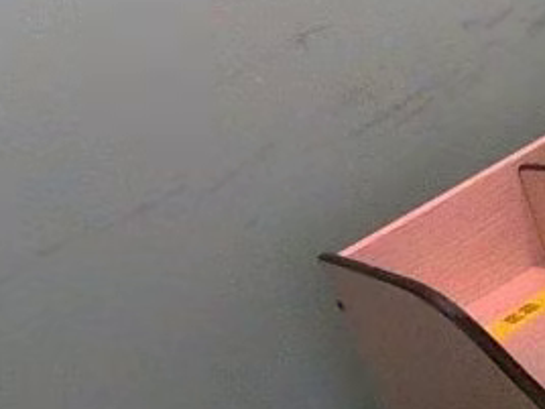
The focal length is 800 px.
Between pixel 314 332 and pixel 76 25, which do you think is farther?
pixel 314 332

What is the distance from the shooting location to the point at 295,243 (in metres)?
0.484

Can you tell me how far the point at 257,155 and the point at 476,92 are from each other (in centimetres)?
15.8

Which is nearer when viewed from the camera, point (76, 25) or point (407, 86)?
point (76, 25)

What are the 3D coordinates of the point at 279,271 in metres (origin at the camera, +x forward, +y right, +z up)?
(0.483, 0.004, -0.040)

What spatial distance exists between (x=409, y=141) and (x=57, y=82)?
221mm

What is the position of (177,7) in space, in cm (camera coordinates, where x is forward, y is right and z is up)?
(43.1, -5.2, 10.7)

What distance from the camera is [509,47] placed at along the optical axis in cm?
53.0

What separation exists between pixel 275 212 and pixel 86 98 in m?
0.130

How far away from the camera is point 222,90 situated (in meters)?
0.449

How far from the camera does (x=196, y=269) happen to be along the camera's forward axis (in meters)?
0.460

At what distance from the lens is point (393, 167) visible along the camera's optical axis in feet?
1.657

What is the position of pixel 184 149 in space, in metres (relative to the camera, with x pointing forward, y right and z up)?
(0.445, -0.050, 0.031)

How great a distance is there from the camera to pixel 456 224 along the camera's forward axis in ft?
1.472

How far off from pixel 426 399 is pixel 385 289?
0.062m

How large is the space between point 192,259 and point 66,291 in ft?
0.241

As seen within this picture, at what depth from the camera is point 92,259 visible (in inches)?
17.02

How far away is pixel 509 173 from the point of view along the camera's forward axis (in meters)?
0.458

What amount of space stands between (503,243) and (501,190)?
3.0cm

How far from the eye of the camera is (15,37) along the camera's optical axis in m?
0.397
